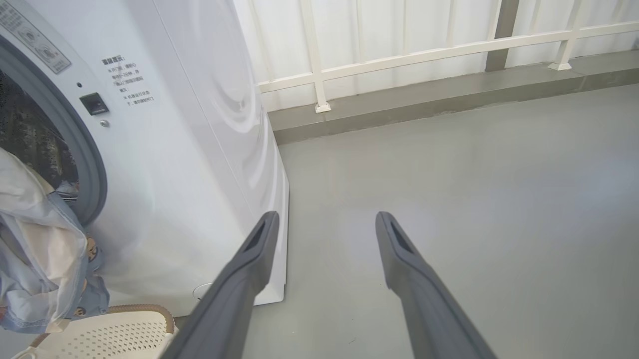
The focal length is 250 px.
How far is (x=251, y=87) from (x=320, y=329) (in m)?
0.530

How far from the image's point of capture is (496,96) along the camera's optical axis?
3.463 feet

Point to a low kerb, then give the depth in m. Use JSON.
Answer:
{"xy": [407, 91], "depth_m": 1.176}

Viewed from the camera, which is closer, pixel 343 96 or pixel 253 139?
pixel 253 139

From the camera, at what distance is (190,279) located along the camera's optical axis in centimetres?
42.0

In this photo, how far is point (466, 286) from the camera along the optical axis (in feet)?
1.543

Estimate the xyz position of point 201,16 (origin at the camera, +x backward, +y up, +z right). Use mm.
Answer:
(-335, 232, -167)

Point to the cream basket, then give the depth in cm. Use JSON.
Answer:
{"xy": [115, 334], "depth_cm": 43.3}

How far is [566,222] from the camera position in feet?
1.771

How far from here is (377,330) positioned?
0.439 m

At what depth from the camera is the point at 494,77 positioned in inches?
45.48

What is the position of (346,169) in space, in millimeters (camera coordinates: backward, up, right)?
(-875, 36, 97)

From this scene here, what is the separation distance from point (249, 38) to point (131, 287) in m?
0.908

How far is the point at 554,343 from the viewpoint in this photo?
36.6cm

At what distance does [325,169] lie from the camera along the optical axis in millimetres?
907

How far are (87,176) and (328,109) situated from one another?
92.7cm

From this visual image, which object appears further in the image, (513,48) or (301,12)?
(513,48)

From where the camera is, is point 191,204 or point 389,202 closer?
point 191,204

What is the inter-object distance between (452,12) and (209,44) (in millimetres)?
1057
